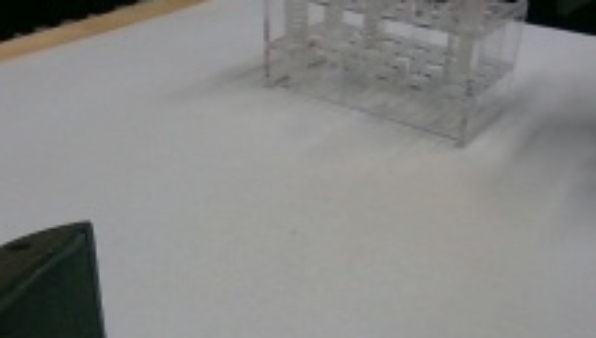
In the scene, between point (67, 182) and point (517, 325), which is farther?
point (67, 182)

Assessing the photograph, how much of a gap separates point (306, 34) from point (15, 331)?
35.8cm

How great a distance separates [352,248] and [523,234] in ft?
0.281

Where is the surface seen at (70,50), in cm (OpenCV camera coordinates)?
(-18.2, -9.3, 50.2)

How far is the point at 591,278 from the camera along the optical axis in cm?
25.6

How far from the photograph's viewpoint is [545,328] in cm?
22.9

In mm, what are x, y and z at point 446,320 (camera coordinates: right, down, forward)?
(60, 61, 233)

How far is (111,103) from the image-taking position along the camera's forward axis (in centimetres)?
41.2

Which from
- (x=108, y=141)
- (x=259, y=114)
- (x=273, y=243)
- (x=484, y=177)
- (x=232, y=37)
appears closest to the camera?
(x=273, y=243)

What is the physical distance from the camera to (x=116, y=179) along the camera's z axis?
325 mm

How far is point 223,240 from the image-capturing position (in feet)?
0.918

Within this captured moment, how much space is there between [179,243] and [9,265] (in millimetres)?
202

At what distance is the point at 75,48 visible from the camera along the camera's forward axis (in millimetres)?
506

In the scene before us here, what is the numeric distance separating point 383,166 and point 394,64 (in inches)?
2.92

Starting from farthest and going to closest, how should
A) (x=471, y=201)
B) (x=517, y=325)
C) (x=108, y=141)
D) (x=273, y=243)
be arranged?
(x=108, y=141) → (x=471, y=201) → (x=273, y=243) → (x=517, y=325)

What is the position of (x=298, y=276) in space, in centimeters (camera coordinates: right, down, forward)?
(0.0, 4.7, 25.7)

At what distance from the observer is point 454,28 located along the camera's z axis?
344 millimetres

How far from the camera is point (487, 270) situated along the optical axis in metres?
0.261

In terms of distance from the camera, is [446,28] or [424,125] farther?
[424,125]

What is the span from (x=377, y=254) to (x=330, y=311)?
45mm

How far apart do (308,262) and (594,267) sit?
131 mm

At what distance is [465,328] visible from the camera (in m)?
0.228

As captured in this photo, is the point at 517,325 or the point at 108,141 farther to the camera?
the point at 108,141
